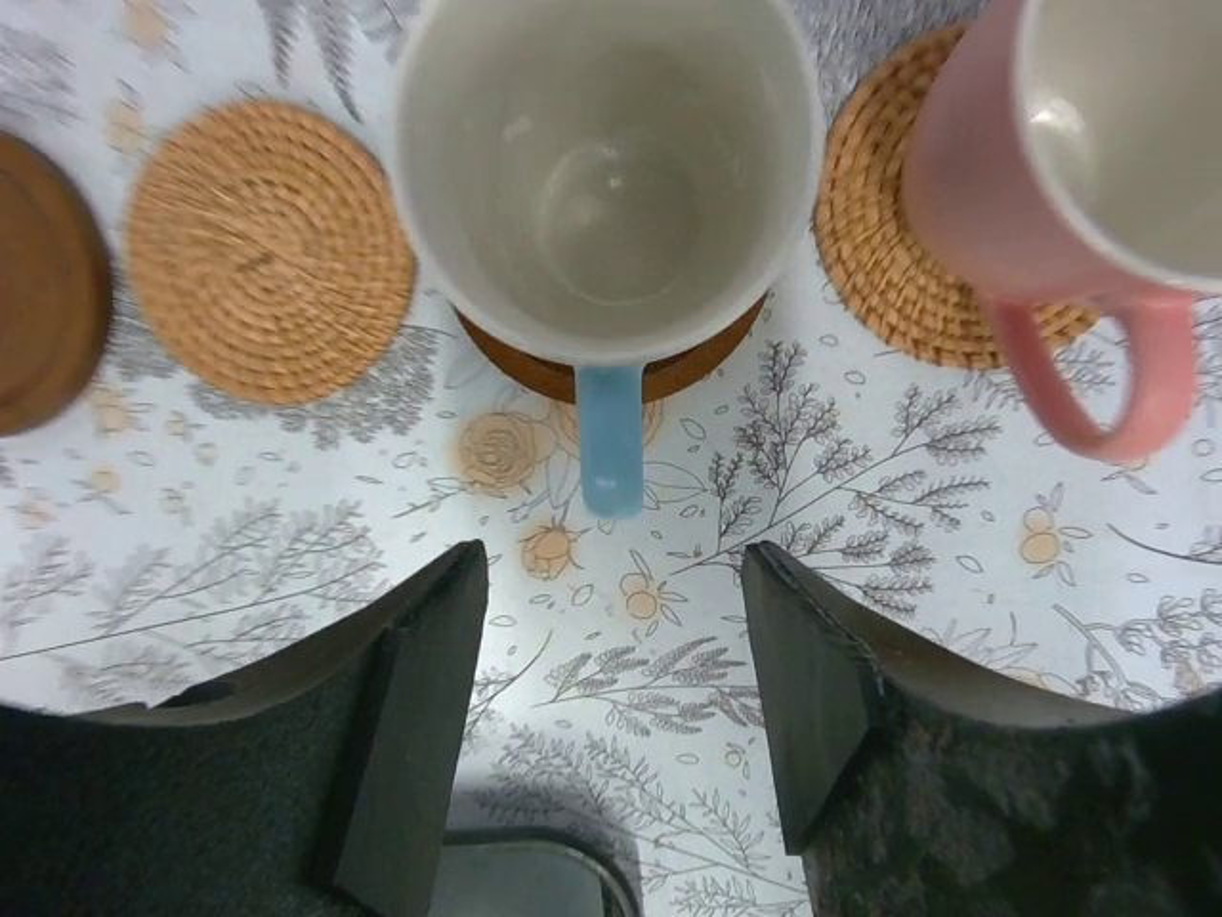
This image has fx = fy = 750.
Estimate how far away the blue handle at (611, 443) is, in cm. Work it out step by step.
True span ≈ 1.3 cm
Edges: (581, 443), (642, 443)
Span in pixels = 642 - 581 = 61 px
Distance from the camera = focal length × true span / span in pixels = 750 × 1.3 / 61 = 16.0 cm
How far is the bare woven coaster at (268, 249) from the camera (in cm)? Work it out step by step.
True span ≈ 10.0 cm
Edges: (215, 108), (316, 398)
Span in pixels = √((316 - 215)² + (398 - 108)²) = 307 px
Distance from the camera = focal length × true span / span in pixels = 750 × 10.0 / 307 = 24.4 cm
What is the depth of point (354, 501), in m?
0.266
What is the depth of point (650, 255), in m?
0.235
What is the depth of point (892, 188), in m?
0.236
